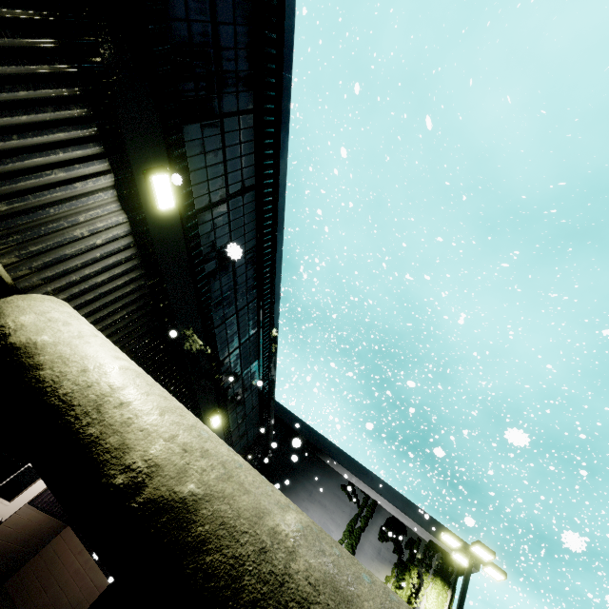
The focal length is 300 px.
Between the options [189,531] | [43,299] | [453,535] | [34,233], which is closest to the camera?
[189,531]

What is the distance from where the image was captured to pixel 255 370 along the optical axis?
927 cm

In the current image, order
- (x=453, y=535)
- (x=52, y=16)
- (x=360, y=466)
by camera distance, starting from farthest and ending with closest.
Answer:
(x=360, y=466), (x=453, y=535), (x=52, y=16)

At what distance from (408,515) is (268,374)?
1117cm

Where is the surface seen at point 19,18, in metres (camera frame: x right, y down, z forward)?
(-2.16, -2.17, 2.31)

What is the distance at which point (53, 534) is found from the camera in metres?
8.09

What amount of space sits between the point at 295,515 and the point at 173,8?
4.90 metres

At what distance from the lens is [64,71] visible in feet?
8.68

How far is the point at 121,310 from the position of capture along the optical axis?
423cm

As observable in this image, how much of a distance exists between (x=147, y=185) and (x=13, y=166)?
123cm

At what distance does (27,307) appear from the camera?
3.02 metres

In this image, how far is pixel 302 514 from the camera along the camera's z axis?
2223mm

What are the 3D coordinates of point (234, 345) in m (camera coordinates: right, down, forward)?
(-1.73, 1.02, 7.54)

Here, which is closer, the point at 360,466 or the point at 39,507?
the point at 39,507

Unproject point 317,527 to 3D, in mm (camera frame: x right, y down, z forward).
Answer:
(92, 1594, 2176)

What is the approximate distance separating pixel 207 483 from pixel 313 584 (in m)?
0.87

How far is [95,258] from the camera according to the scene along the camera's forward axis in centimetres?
361

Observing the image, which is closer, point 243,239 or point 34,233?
point 34,233

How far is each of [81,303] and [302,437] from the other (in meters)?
15.6

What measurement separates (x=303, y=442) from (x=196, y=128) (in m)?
16.9

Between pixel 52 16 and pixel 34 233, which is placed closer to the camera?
pixel 52 16

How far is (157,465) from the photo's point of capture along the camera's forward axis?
2.09m

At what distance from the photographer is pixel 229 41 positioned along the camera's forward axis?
3869mm
